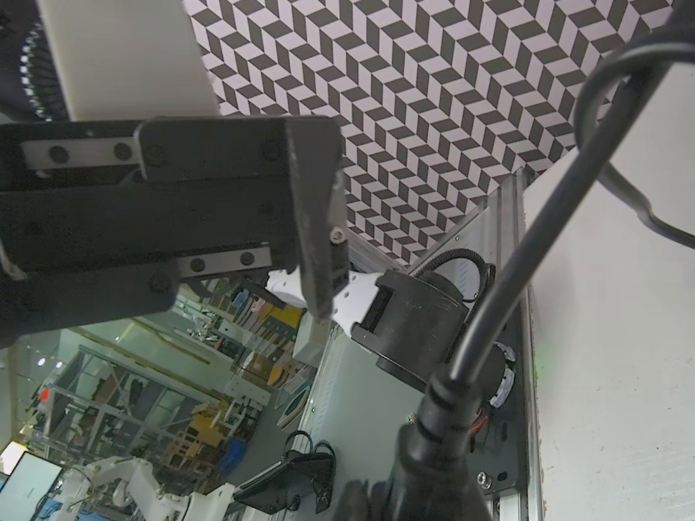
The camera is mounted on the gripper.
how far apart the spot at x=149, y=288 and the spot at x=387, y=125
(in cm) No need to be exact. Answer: About 48 cm apart.
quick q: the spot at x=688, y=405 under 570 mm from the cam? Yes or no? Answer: yes
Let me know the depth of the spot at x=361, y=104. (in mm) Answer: Around 568 mm.
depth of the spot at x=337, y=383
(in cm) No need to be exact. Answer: Roughly 73 cm from the viewpoint.
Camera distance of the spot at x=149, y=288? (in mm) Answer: It's roughly 147 mm from the lens.
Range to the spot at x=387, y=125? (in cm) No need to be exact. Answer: Maybe 58 cm.
